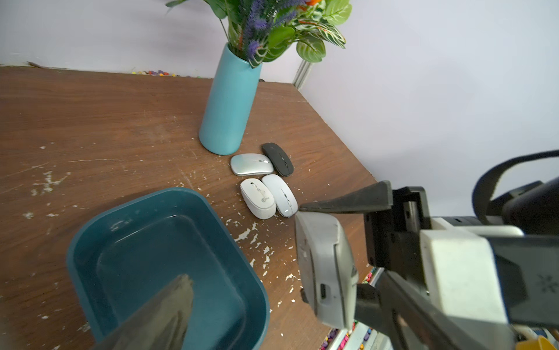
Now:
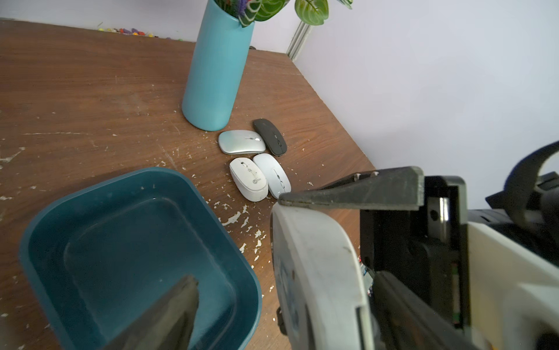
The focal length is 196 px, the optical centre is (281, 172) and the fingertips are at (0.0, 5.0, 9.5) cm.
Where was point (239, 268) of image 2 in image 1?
[249, 281]
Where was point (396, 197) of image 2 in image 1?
[374, 200]
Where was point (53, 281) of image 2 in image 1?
[89, 286]
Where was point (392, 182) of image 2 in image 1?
[370, 191]
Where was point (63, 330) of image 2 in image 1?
[98, 327]
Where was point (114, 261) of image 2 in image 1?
[138, 271]
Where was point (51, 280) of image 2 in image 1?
[88, 285]
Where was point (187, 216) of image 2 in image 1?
[202, 232]
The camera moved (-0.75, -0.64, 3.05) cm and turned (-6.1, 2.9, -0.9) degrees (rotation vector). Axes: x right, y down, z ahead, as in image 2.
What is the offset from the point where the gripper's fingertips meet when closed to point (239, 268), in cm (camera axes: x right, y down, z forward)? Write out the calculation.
In image 1: (249, 281)
Lens distortion: small, but non-square pixels can throw off triangulation
Depth by eye ≈ 26.9 cm
Right of the camera ≈ -5.8 cm
Down from the camera ≈ 12.3 cm
Offset = (right, down, depth) - fingertips = (-5.8, 12.3, 26.9) - (0.0, 5.0, 9.5) = (-5.8, 7.3, 17.4) cm
If I closed now, would that point be between the fingertips? no
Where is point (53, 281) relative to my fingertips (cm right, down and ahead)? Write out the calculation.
In image 1: (89, 286)
Lens distortion: small
With the camera's turn undone = (89, 286) rotated by (6.1, -2.9, 0.9) degrees = (78, 262)
Disparity in x = 78 - 53 = 25 px
Pixels from centre = 78 - 281 = -203 px
Depth = (focal length × move right - pixels from centre × move ahead) / disparity = (196 × (-0.75) - (-203) × 3.05) / 25 = (-147 - (-619.15)) / 25 = 472.15 / 25 = 18.9 cm
Right of the camera ≈ -22.1 cm
Down from the camera ≈ 9.8 cm
Offset = (right, down, depth) - fingertips = (-22.1, 9.8, 18.9) - (0.0, 5.0, 9.5) = (-22.1, 4.8, 9.4) cm
If I closed now, would that point be between the fingertips? no
